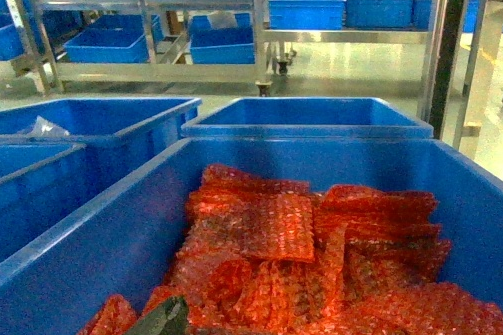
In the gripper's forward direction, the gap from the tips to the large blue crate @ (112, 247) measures 0.178 m.
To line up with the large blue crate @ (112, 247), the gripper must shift left.
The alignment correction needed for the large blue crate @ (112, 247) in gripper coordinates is 0.163 m to the left and 0.106 m down.
